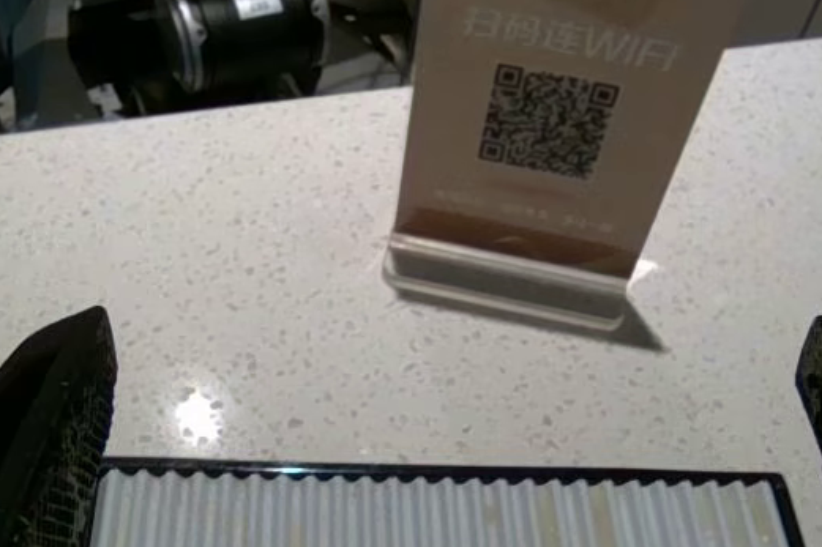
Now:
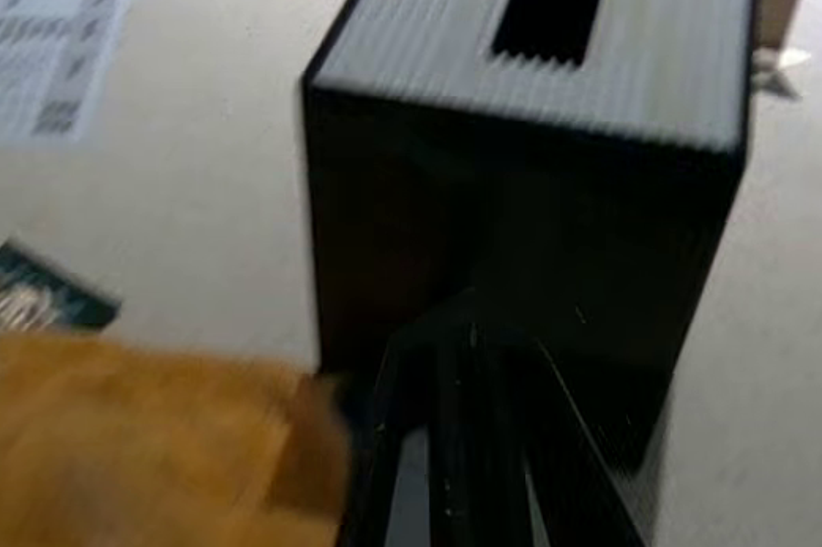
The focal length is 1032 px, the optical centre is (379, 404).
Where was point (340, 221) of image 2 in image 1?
out of view
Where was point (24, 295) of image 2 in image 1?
out of view
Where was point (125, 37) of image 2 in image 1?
out of view
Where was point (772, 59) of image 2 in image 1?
[617, 280]
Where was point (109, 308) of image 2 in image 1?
out of view
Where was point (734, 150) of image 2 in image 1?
out of view
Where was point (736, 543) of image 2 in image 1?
out of view
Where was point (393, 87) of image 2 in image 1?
out of view
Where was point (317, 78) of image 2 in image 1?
out of view
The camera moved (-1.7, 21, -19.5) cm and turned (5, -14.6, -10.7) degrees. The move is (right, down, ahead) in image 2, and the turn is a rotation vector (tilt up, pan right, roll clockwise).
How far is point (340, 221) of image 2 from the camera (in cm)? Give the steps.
Same point in image 1: out of view, so can't triangulate
Depth ≈ 33.1 cm
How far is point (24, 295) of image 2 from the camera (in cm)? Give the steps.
Same point in image 1: out of view, so can't triangulate
Depth ≈ 44.0 cm
